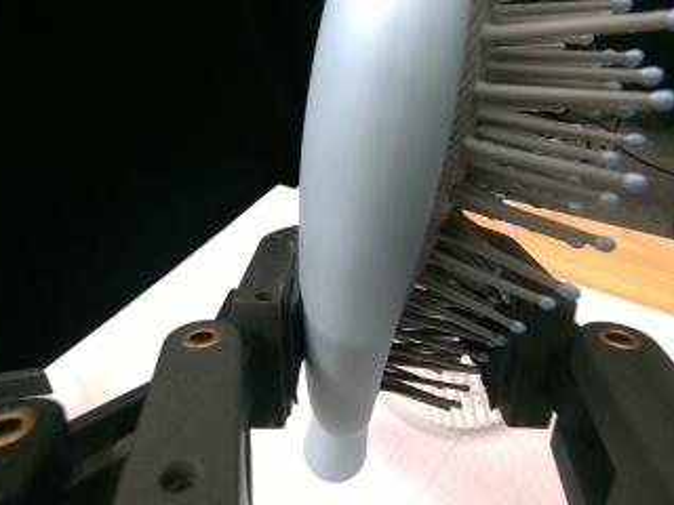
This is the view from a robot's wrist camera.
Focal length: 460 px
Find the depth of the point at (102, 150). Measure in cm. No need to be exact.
106
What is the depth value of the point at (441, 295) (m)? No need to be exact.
0.09
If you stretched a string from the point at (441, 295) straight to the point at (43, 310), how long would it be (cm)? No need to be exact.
121
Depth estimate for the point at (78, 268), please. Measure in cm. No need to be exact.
110
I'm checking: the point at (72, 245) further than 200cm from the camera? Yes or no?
No.
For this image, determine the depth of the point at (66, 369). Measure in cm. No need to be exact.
48
